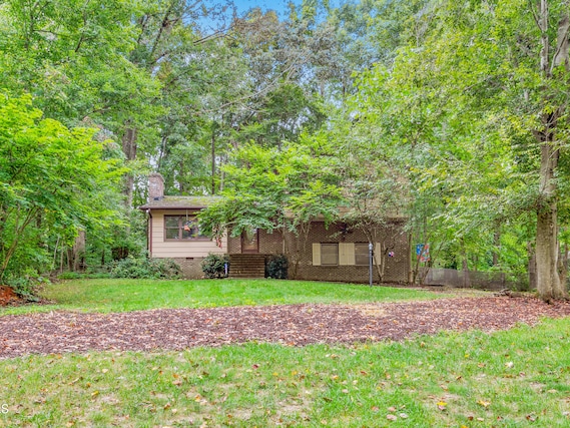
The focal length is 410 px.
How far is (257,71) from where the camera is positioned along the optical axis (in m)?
25.7

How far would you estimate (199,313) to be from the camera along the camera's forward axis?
25.2 feet

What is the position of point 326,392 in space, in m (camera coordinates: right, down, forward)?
(0.38, 1.63, 3.73)

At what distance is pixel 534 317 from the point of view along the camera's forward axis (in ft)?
24.8

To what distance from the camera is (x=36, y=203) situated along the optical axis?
8.79 metres

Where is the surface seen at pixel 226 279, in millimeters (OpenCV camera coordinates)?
(-2329, 2620, 16495)

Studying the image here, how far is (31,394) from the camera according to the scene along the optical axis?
11.8 feet

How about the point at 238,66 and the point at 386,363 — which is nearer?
the point at 386,363

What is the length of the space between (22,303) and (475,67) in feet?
38.7

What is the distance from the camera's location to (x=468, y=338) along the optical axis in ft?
18.7

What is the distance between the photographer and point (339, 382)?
3.95 meters

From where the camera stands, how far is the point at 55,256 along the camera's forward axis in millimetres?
17804

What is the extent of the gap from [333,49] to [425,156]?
14.0 metres

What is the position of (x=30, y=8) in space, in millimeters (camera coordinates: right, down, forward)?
(-8102, -6545, 13254)

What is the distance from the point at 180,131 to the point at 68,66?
1026 cm

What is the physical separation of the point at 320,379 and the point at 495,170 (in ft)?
26.6

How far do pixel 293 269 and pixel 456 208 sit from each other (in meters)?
9.12

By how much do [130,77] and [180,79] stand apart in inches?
269

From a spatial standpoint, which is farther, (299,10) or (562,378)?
(299,10)

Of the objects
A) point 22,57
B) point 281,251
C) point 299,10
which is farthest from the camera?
point 299,10

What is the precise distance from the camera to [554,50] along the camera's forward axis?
30.9ft

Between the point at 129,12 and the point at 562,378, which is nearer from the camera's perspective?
the point at 562,378

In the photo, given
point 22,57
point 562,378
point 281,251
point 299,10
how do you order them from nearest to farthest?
1. point 562,378
2. point 22,57
3. point 281,251
4. point 299,10
